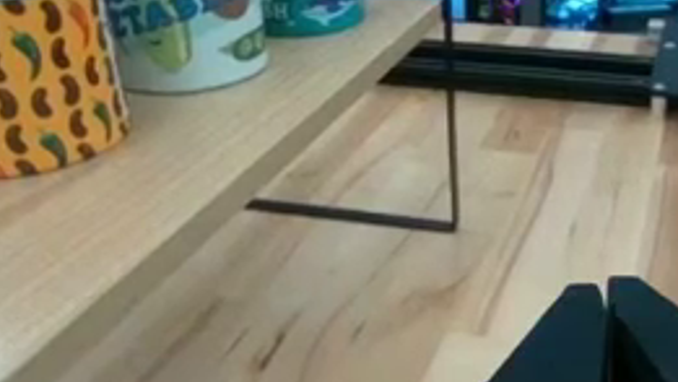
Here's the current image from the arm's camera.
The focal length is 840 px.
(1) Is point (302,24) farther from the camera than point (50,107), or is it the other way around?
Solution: point (302,24)
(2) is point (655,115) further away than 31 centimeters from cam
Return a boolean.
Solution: true
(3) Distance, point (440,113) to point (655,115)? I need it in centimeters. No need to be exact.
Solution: about 17 centimeters
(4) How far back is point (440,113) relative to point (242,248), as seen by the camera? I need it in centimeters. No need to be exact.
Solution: about 16 centimeters
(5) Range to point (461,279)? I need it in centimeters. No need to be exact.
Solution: about 47 centimeters
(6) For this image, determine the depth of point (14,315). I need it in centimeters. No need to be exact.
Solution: about 22 centimeters
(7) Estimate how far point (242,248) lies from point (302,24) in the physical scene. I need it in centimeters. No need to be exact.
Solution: about 17 centimeters
